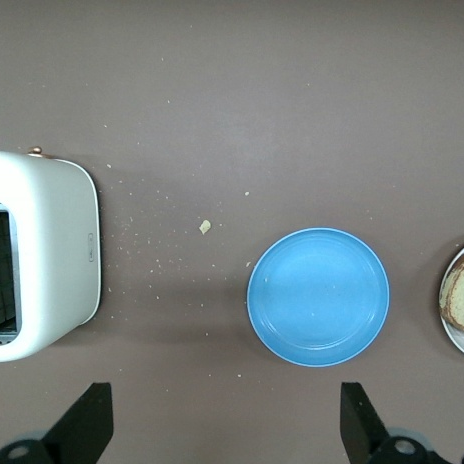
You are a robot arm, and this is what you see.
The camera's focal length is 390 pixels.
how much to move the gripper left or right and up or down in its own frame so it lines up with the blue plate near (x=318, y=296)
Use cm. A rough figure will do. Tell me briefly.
It's 10cm right and 5cm down.

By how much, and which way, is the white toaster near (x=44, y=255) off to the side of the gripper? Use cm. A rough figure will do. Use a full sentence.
The left/right gap between the gripper fingers and the white toaster near (x=44, y=255) measures 21cm left.

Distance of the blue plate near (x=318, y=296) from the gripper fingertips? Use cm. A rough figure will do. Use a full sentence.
The gap from the gripper tips to the blue plate near (x=318, y=296) is around 41cm.

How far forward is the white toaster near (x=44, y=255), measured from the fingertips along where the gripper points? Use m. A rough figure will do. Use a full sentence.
Looking down the gripper's axis, the fingertips are behind the white toaster near (x=44, y=255) by 0.24m.

